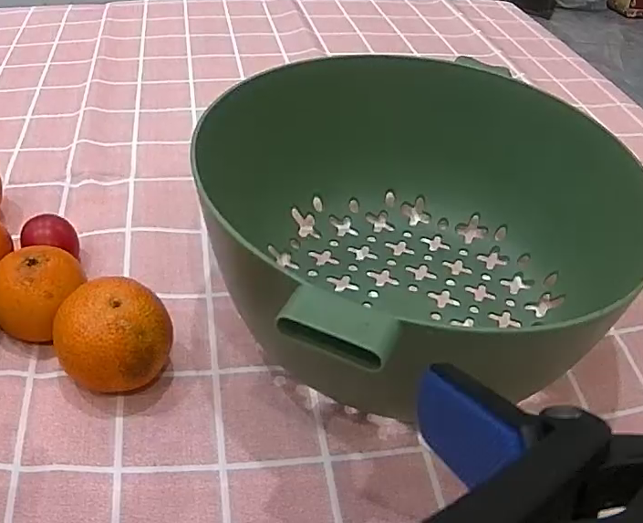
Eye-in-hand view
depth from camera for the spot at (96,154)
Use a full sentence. From where the picture was taken, the spot at (96,154) is about 15.5 inches away.
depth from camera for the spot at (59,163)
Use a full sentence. From where the picture was taken, the spot at (59,163) is about 15.1 inches away.
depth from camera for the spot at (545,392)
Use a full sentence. From where the picture was taken, the spot at (545,392) is about 11.1 inches away.
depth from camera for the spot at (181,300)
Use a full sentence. From where the picture was taken, the spot at (181,300) is about 12.0 inches away.
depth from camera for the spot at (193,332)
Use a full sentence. From where the picture was taken, the spot at (193,332) is about 11.4 inches away.
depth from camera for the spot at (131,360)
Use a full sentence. From where the picture was taken, the spot at (131,360) is about 9.6 inches away.
